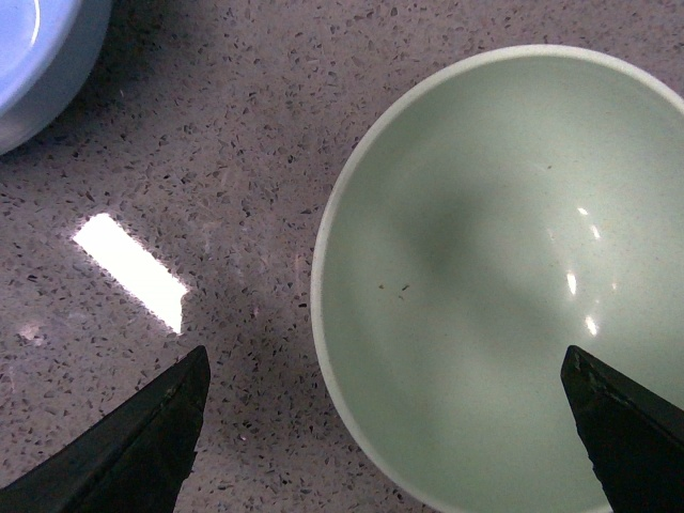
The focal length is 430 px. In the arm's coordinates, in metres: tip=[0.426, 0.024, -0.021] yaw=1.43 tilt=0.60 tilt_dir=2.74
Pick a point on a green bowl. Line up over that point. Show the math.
Green bowl: pixel (502, 229)
Where the gripper would land: (331, 328)
Gap right in the picture ~ 0.064 m
Gap up in the picture ~ 0.039 m
Picture right, in the arm's axes = (cos(yaw), sin(yaw)) = (cos(1.43), sin(1.43)) = (0.140, 0.990)
Picture up, in the arm's axes = (-sin(yaw), cos(yaw)) = (-0.990, 0.140)
Move = gap right * picture right + gap up * picture up = 0.064 * (0.140, 0.990) + 0.039 * (-0.990, 0.140) = (-0.030, 0.069) m
Target = tip + move = (0.426, 0.024) + (-0.030, 0.069) = (0.396, 0.093) m
Length of the move = sqrt((-0.030)**2 + 0.069**2) = 0.075 m
Already lined up (within 0.02 m)? 0.075 >= 0.02, so no
